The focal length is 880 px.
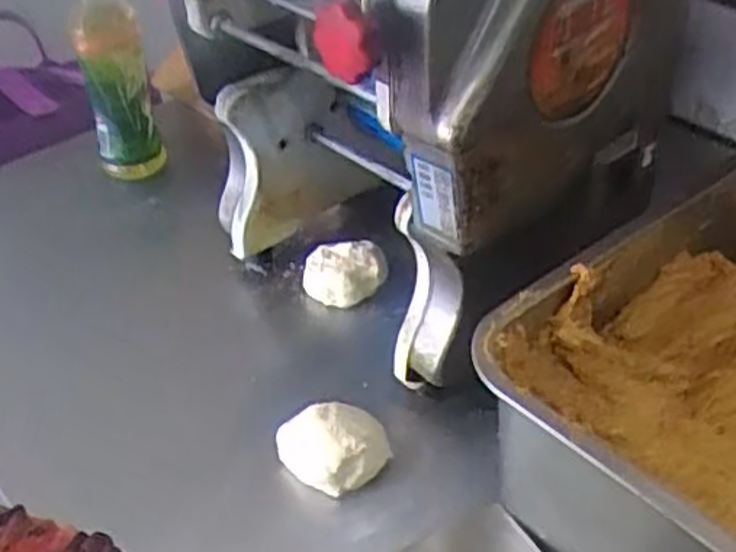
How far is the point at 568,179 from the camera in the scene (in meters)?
0.63

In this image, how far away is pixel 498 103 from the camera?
20.56 inches

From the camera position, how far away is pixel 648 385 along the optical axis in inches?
22.86

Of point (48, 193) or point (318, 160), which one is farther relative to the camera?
point (48, 193)

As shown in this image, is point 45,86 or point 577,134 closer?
point 577,134

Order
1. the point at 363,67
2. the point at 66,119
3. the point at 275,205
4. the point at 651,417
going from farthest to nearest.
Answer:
the point at 66,119 > the point at 275,205 > the point at 651,417 > the point at 363,67

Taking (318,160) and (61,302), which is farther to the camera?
(61,302)

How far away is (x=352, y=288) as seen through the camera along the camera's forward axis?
74.7 centimetres

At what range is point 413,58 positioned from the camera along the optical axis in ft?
1.52

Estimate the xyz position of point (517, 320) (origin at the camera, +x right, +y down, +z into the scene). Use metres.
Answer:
(0.091, 0.027, 0.538)

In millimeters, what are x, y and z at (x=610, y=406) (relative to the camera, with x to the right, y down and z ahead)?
(156, 84, 573)

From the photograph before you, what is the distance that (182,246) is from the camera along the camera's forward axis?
2.867ft

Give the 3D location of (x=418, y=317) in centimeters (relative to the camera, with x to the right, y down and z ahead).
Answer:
(3.6, 2.9, 62.4)

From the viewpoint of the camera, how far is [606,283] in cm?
60.3

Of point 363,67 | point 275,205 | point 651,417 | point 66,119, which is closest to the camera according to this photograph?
point 363,67

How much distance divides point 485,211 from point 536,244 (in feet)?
0.33

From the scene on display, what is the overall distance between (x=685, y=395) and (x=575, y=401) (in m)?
0.08

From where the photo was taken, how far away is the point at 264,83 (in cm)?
69.9

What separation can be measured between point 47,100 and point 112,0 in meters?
0.23

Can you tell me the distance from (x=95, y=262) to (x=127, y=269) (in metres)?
0.04

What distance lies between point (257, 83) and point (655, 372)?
36.9 centimetres

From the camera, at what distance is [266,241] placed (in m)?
0.78

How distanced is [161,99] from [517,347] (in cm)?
66.4
